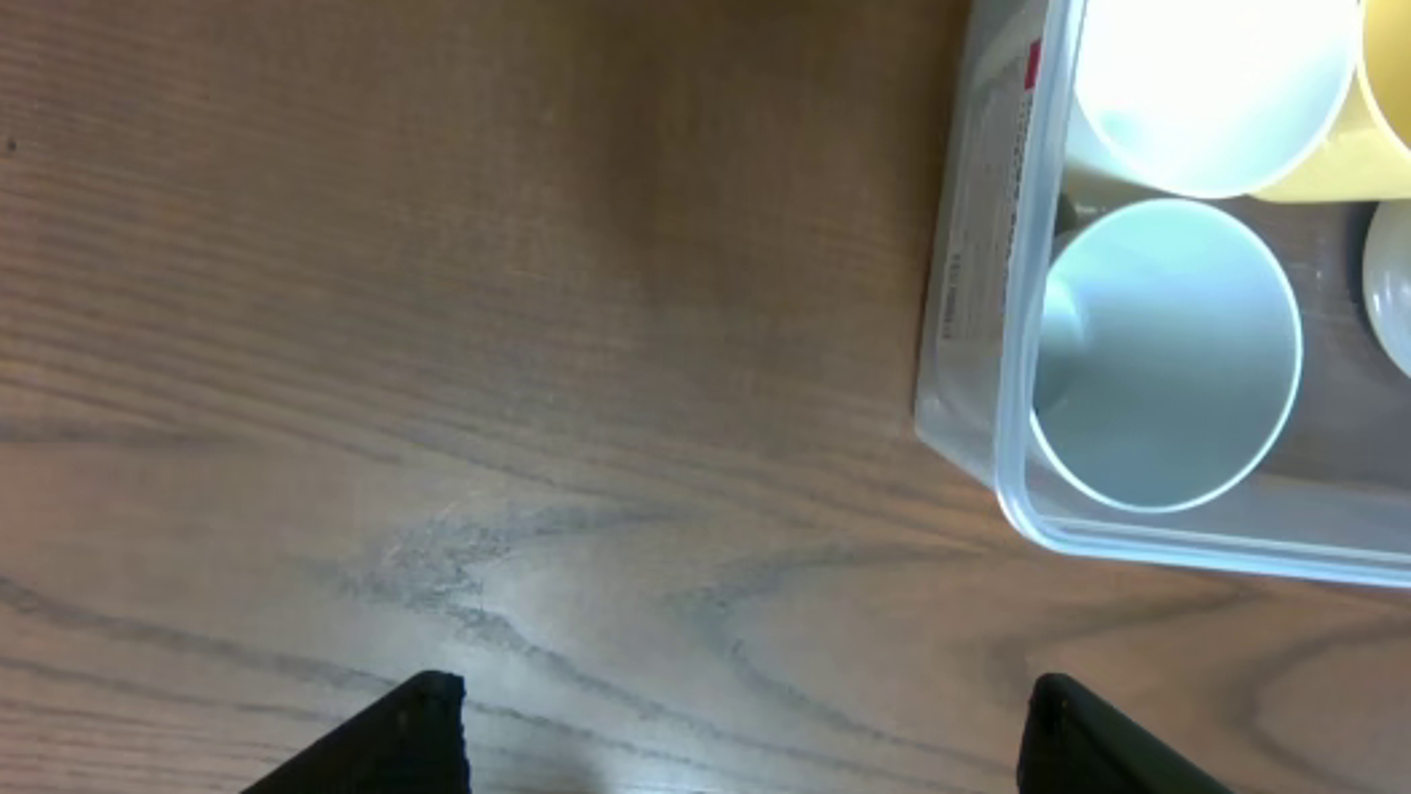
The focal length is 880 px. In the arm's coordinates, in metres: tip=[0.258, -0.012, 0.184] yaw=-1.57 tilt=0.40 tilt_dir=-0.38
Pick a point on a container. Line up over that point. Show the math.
Container: at (1406, 494)
Going straight down, the gripper lands at: (637, 461)
Offset right in the image ≈ 0.290 m
Offset up in the image ≈ -0.016 m
Image right, in the arm's axes = (cos(yaw), sin(yaw)) = (cos(-1.57), sin(-1.57)) = (0.001, -1.000)
Image up, in the arm's axes = (-sin(yaw), cos(yaw)) = (1.000, 0.001)
Move = offset right × image right + offset up × image up = 0.290 × (0.001, -1.000) + (-0.016) × (1.000, 0.001) = (-0.016, -0.290) m
Goal = tip + move = (0.258, -0.012) + (-0.016, -0.290) = (0.242, -0.302) m
Length of the move = √((-0.016)² + (-0.290)²) = 0.290 m
Lined up already (within 0.02 m)? 0.290 ≥ 0.02, so no
